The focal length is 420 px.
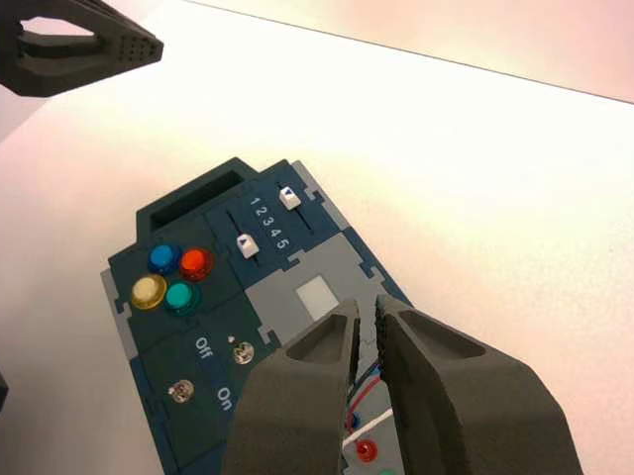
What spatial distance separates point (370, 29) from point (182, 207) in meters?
0.414

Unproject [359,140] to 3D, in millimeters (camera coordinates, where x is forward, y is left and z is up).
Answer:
(543, -56, 126)

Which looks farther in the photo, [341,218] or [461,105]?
[461,105]

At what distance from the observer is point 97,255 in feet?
1.721

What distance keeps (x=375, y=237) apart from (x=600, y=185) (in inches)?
10.03

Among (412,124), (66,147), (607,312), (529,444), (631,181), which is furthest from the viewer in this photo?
(66,147)

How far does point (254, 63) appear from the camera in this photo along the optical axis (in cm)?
66.6

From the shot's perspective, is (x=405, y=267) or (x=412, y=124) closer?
(x=405, y=267)

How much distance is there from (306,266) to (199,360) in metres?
0.114

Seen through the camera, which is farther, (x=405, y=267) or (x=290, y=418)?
(x=405, y=267)

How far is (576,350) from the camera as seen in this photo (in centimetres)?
36.4

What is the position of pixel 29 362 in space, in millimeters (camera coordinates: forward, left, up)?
(466, 305, -134)

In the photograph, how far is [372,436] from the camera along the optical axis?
285 mm

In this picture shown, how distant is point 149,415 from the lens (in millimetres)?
325

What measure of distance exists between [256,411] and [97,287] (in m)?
0.492

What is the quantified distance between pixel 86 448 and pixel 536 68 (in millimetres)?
670

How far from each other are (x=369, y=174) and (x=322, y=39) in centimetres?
29.3

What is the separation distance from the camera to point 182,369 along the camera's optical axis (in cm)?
33.9

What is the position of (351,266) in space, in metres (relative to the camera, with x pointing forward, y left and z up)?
(0.356, -0.030, -0.025)

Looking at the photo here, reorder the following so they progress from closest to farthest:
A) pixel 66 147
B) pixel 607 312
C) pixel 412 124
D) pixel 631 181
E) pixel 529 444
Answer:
pixel 529 444 → pixel 607 312 → pixel 631 181 → pixel 412 124 → pixel 66 147

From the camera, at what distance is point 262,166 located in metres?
0.549

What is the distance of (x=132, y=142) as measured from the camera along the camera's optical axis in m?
0.622

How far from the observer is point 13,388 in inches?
17.85
